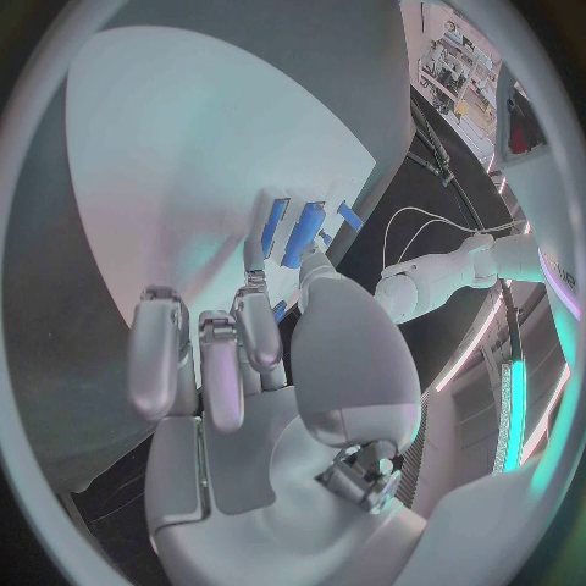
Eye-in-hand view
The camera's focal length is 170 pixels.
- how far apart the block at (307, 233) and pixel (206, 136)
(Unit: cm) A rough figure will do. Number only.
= 11
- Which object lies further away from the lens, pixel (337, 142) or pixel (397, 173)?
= pixel (397, 173)
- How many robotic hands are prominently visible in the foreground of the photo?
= One hand
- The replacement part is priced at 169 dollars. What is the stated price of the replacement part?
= 169 dollars
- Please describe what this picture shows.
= A wide-angle view shows a grey robotic hand reaching towards several blue objects on a pale surface, with a white robotic arm and industrial equipment in the background.
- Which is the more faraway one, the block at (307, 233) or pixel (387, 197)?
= pixel (387, 197)
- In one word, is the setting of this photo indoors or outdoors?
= Indoors
